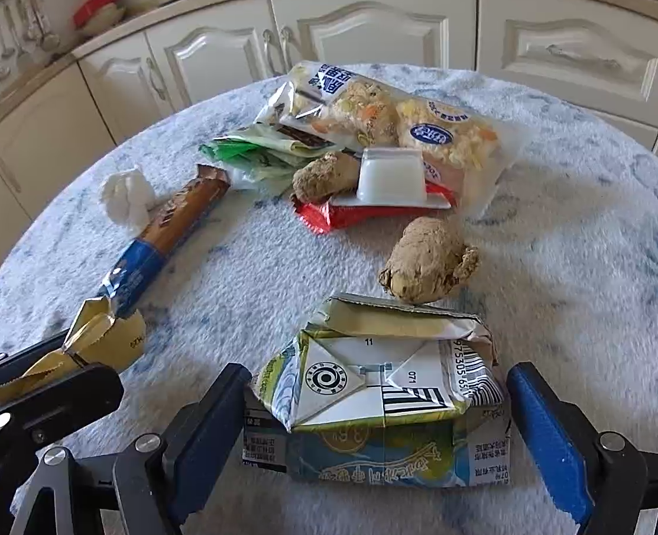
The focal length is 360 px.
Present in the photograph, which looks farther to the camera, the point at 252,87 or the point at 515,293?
the point at 252,87

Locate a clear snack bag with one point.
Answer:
(385, 116)

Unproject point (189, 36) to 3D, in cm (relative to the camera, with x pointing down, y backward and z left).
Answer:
(-54.2, -69.9, 35.1)

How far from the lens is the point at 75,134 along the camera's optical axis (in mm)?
950

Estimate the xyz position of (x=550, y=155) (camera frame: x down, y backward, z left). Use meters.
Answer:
(-0.067, -0.178, -0.128)

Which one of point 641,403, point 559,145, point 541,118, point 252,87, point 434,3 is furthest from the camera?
point 434,3

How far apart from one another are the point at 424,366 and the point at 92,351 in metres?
0.112

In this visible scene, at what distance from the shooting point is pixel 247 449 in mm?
101

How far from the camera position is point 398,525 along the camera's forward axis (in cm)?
8.9

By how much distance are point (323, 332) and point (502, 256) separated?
86 millimetres

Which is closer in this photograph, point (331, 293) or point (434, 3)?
point (331, 293)

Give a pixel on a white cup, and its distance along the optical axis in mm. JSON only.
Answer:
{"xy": [391, 176], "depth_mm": 146}

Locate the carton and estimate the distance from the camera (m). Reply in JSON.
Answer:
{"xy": [379, 400], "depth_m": 0.089}

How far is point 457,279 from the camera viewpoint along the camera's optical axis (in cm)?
11.9

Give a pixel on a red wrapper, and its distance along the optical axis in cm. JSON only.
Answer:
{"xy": [350, 214], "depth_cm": 15.9}

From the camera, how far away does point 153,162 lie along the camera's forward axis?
0.861 ft

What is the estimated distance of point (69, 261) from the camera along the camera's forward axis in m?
0.208

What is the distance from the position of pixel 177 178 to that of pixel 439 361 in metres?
0.213

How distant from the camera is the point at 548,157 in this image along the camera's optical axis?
17.8 cm

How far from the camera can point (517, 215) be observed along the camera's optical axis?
15.5cm

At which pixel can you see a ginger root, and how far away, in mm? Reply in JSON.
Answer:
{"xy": [427, 261], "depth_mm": 117}

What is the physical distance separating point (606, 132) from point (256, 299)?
24.8 centimetres
